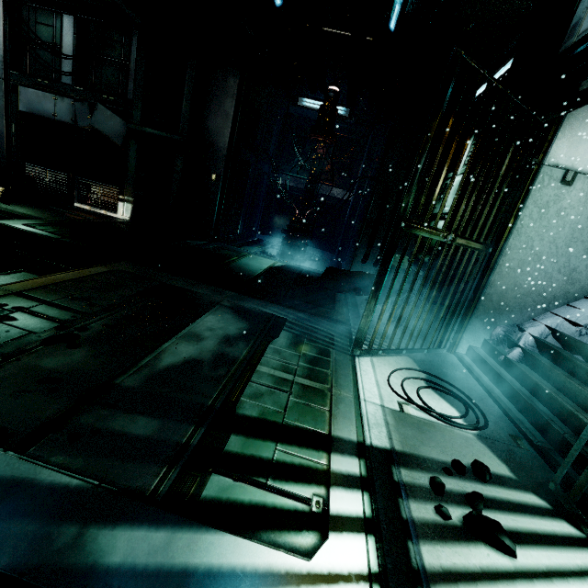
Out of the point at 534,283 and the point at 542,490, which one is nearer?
the point at 542,490

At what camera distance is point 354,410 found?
2367 millimetres

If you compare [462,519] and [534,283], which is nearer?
[462,519]

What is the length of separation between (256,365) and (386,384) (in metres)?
1.30

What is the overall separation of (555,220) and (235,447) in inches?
174

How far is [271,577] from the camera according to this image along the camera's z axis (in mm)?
1181

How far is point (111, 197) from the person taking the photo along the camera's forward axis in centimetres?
807

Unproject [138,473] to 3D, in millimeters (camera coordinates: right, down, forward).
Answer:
(-759, 875, 1433)

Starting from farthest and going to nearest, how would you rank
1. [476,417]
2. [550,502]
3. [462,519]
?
[476,417], [550,502], [462,519]

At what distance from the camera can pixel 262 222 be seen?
36.4 ft

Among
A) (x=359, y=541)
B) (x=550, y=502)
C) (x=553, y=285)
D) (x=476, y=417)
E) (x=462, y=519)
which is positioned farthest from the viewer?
(x=553, y=285)

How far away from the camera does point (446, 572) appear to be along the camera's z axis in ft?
4.48

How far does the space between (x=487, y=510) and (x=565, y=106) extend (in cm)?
379

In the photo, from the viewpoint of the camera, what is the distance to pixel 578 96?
9.29 ft

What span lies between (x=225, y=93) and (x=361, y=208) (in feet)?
18.4

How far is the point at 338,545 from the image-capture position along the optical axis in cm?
136

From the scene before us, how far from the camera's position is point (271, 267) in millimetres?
6527

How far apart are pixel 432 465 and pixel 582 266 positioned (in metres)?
3.52

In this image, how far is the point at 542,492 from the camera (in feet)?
6.61

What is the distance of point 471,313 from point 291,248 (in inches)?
212

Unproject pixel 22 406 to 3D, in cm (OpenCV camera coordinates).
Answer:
(-150, 62, 162)

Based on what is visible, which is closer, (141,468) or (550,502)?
(141,468)

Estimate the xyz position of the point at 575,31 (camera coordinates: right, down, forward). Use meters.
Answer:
(2.90, -2.70, 3.02)
